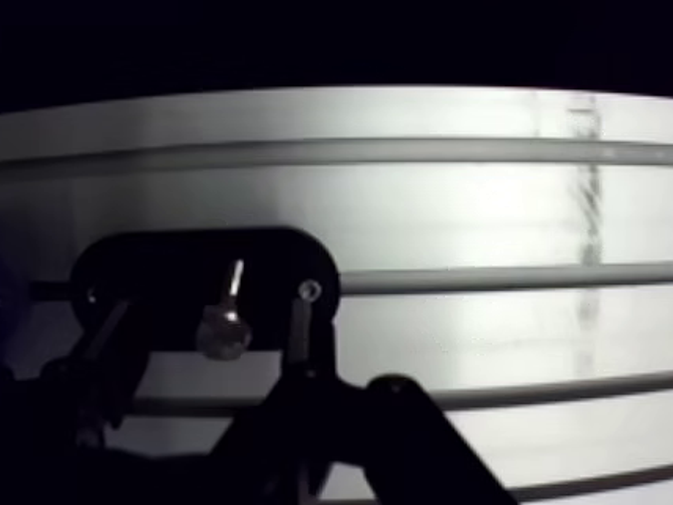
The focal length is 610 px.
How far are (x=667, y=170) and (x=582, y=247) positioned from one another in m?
0.052

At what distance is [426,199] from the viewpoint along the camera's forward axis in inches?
8.81

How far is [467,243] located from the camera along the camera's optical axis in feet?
0.744

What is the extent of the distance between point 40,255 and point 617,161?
239 millimetres

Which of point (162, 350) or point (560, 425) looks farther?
point (560, 425)

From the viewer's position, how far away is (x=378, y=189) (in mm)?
223

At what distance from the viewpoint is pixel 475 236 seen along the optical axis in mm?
226

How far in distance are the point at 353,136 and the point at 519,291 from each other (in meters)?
0.089

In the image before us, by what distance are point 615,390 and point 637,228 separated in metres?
0.073

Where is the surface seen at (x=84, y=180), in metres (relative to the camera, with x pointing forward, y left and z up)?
(0.220, 0.098, 0.029)

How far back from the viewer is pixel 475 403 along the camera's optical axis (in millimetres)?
242

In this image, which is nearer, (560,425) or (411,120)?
(411,120)

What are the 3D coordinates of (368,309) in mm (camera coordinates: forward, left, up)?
(231, -12, -22)

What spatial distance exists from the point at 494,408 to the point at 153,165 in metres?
0.169

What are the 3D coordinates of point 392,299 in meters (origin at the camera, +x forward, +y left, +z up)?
(0.230, -0.021, -0.018)

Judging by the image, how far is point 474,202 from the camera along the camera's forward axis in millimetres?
224

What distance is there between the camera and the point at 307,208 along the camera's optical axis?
0.224m

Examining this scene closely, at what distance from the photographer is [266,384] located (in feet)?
0.772

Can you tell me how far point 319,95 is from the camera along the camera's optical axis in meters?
0.217

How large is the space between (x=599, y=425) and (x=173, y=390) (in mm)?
184
